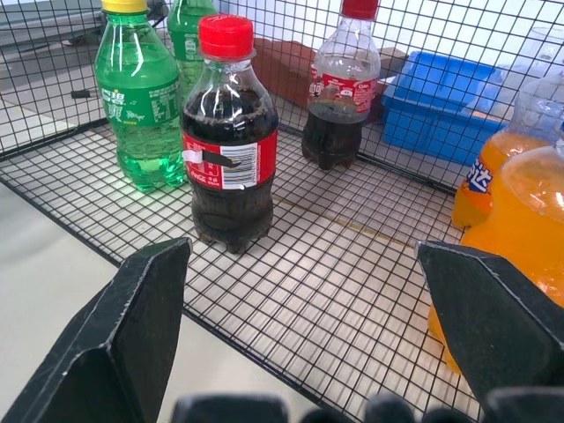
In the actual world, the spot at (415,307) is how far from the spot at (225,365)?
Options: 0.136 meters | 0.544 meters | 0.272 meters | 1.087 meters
0.136 meters
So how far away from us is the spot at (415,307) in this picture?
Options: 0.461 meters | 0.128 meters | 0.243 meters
0.243 meters
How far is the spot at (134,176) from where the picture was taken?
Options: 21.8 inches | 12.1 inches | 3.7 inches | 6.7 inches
12.1 inches
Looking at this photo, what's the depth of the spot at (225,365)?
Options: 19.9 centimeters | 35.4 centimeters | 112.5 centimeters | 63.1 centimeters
19.9 centimeters
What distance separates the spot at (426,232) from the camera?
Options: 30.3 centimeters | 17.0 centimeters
30.3 centimeters
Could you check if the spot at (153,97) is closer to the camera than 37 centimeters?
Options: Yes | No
Yes
